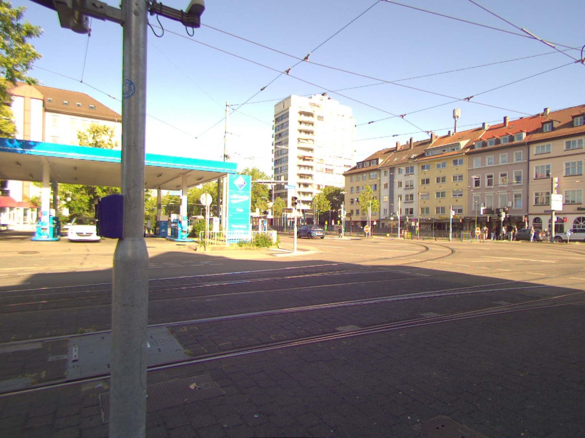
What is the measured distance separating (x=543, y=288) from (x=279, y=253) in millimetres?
10950

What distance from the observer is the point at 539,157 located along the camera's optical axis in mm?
53934

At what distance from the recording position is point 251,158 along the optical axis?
33085mm

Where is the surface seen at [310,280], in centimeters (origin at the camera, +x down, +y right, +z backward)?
(138, 42, -837)

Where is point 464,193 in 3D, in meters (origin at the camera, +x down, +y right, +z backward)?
(-4.26, 30.31, -64.12)

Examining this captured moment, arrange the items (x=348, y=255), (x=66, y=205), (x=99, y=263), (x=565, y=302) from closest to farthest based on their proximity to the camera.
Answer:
(x=565, y=302)
(x=99, y=263)
(x=348, y=255)
(x=66, y=205)

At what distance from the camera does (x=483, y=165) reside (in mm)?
61121

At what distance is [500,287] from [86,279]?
9295mm

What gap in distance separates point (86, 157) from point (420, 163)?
6612 cm

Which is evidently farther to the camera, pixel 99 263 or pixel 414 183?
pixel 414 183

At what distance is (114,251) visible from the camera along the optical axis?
50.3 ft

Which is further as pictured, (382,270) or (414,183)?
(414,183)

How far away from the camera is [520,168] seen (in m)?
56.1

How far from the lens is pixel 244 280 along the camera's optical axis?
8.18m

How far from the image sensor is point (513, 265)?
39.9 ft

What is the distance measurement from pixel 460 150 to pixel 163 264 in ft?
208

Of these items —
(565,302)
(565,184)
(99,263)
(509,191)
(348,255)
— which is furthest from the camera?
(509,191)

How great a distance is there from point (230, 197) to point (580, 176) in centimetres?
5215

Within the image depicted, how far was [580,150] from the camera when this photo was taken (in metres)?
49.5

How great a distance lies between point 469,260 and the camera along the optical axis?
13698 mm

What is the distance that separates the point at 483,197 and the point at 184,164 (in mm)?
54883

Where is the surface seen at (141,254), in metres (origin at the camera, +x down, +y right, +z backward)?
(1.43, -6.25, -14.79)

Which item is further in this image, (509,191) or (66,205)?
(509,191)
